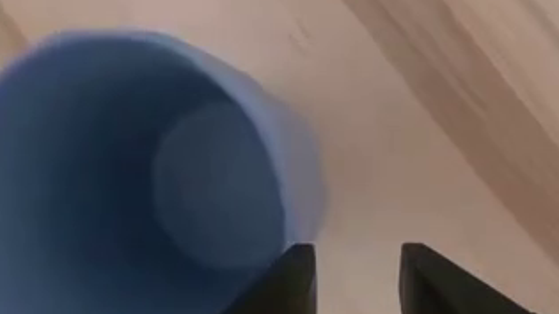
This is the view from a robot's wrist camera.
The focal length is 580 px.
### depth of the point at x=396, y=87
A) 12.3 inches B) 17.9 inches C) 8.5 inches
C

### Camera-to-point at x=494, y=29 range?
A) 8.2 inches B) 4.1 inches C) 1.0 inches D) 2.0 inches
A

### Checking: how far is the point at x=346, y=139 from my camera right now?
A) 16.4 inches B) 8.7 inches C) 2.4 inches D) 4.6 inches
B

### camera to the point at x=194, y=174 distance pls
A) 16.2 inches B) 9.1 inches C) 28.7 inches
B

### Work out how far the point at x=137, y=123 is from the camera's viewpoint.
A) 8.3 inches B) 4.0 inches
A

